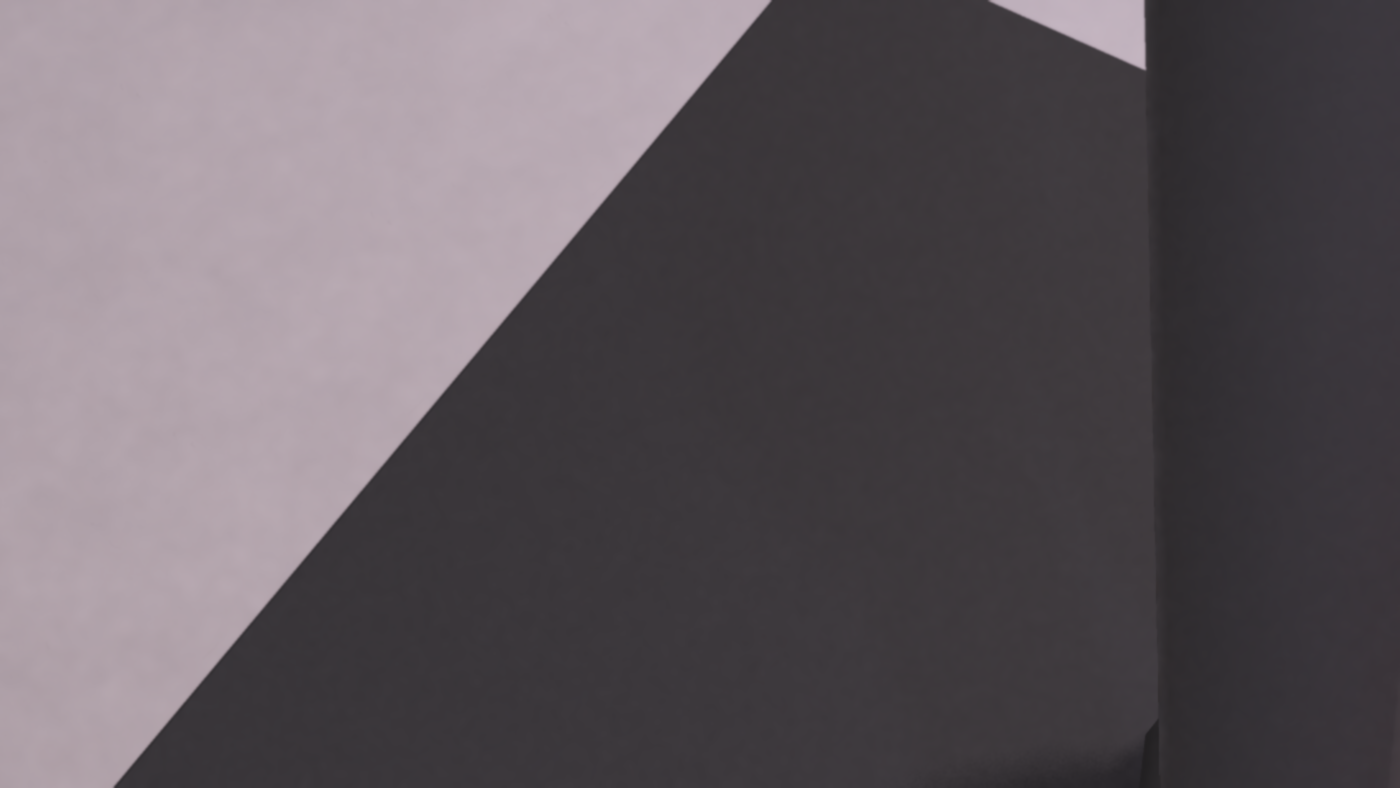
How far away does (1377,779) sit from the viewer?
0.562 meters

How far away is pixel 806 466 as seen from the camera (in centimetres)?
94.3

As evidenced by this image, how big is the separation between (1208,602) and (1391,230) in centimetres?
11.1

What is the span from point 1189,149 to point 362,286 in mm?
1418

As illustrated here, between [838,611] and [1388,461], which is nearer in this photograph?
[1388,461]

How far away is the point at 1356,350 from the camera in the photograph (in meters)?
0.452

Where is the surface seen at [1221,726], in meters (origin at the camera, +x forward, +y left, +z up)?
(0.553, -0.098, -0.062)

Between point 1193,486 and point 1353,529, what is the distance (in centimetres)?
2.8

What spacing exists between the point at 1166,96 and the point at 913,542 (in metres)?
0.503

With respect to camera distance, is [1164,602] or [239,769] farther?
[239,769]

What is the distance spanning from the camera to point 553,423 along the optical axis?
0.953 metres

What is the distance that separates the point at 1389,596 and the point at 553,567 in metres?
0.442

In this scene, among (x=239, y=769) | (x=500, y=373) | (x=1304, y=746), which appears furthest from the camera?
(x=500, y=373)

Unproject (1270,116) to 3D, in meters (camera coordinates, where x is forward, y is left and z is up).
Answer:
(0.414, -0.080, 0.039)

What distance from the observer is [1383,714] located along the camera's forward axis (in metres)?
0.543

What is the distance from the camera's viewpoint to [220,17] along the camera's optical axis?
195.6cm

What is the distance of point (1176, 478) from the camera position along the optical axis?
505mm

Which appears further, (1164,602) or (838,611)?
(838,611)

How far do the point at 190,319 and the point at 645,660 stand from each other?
0.963 m

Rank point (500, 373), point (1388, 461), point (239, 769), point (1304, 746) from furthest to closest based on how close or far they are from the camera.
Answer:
point (500, 373) → point (239, 769) → point (1304, 746) → point (1388, 461)

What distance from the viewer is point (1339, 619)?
1.680ft

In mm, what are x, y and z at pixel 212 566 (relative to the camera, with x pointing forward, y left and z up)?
(1703, 282, -100)

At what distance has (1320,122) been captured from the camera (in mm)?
412
